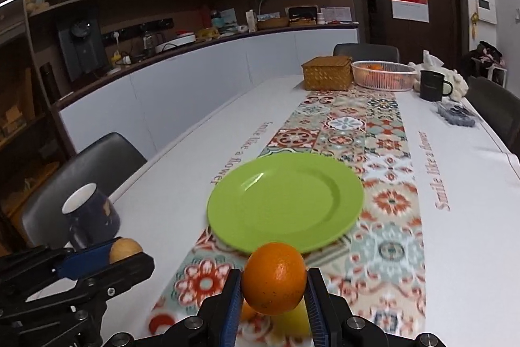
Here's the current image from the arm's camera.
(1) In a horizontally flipped copy of this image, which side of the dark blue mug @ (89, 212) would the small orange @ (273, 281) be on, right or left?
Solution: Left.
(2) Would tapping the dark blue mug from the left move it closer to the middle of the image?
Solution: Yes.
(3) Pulled directly away from the camera, would the small orange @ (273, 281) lead the way ahead of the dark blue mug?
Solution: No.
